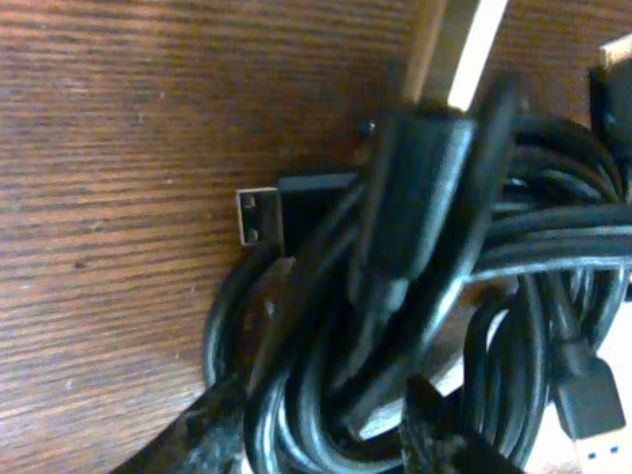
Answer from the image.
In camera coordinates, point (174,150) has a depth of 82 mm.
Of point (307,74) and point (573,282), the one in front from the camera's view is point (307,74).
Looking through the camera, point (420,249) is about 65 mm away.
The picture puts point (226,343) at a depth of 97 mm.
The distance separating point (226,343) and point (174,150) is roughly 43 mm.
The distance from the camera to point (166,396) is 102 mm.
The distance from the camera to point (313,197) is 89 mm.
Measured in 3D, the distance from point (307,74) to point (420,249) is 44 mm.
